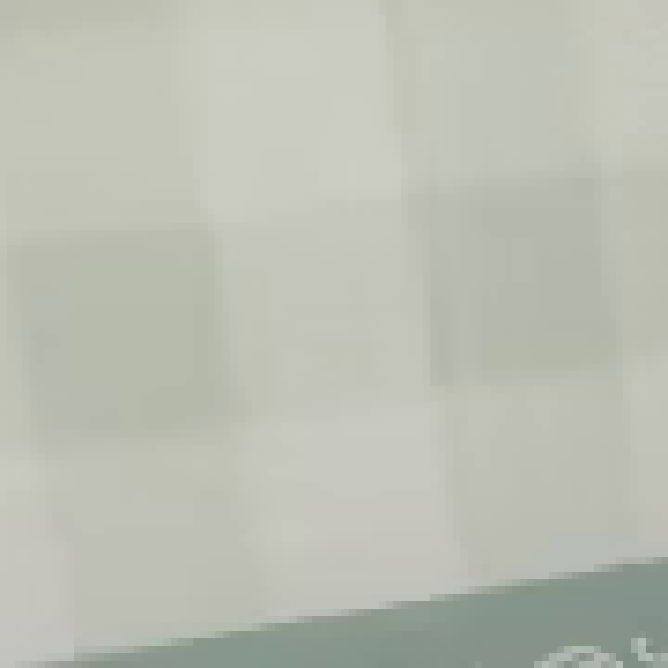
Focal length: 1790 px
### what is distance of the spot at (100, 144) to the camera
About 13.9 inches

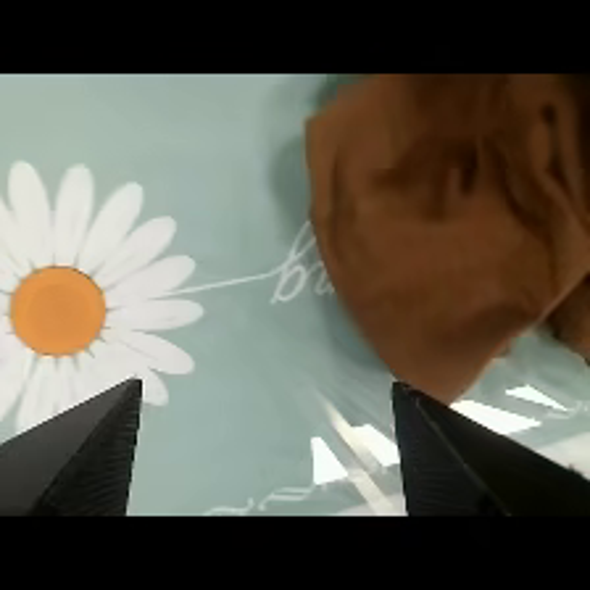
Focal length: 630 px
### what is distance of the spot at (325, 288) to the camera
About 12.0 inches

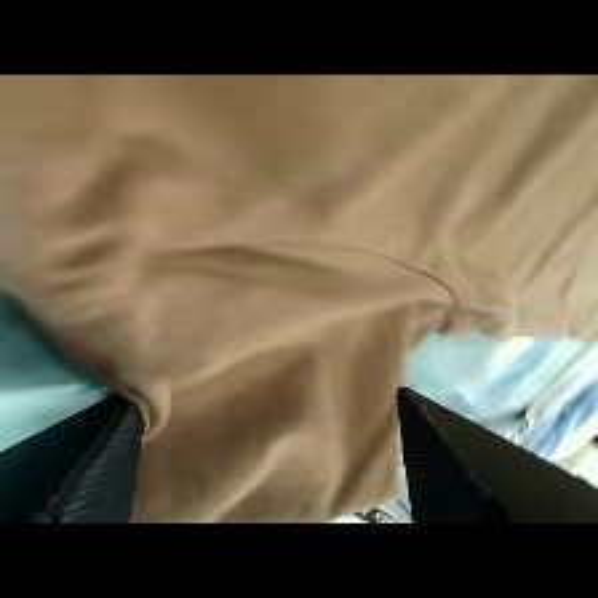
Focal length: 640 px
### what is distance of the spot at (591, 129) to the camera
About 10.5 inches

